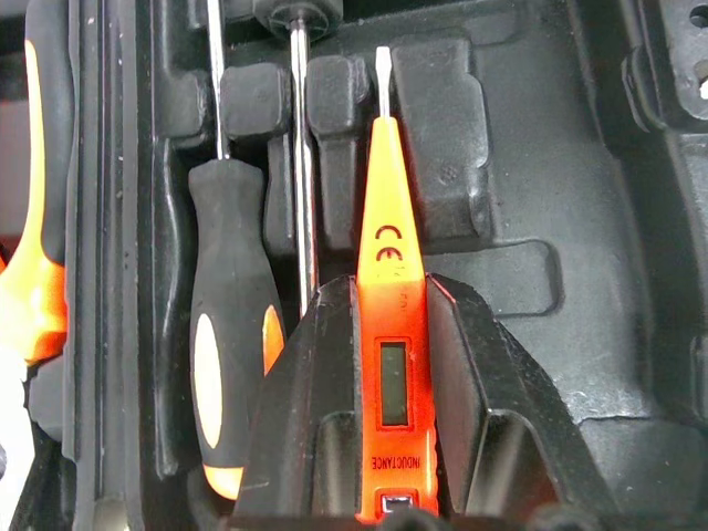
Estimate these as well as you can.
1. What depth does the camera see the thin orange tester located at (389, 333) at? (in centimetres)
9.4 cm.
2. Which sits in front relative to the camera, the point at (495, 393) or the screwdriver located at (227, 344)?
the point at (495, 393)
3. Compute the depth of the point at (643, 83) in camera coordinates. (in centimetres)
The point at (643, 83) sits about 9.4 cm away.
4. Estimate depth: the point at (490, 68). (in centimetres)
Close to 11.5 cm.
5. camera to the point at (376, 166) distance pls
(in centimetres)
Depth: 10.2 cm.
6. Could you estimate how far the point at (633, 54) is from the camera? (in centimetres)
Estimated at 9.6 cm.
